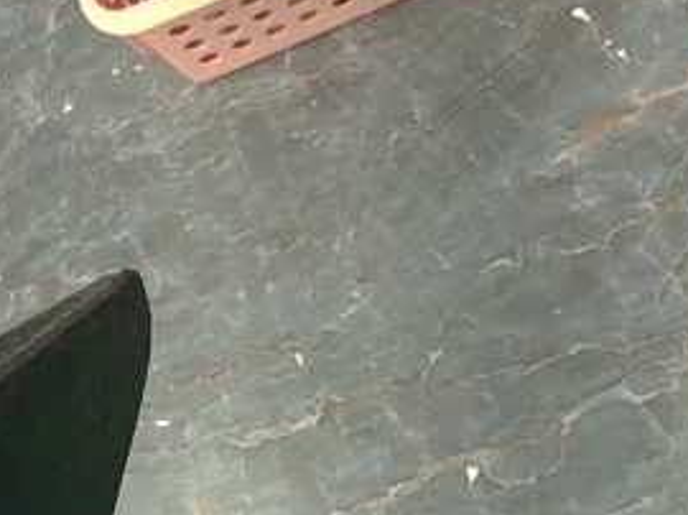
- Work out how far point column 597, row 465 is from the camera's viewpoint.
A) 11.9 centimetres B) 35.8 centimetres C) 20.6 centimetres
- B)
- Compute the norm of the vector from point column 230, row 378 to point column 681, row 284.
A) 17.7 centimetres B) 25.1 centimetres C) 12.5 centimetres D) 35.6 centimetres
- A)
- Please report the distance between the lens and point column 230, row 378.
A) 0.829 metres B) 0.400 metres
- B)
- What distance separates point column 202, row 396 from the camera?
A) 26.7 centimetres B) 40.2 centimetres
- B)
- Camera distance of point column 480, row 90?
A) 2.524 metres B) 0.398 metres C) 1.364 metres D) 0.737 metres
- B)
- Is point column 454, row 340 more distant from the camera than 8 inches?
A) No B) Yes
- B)
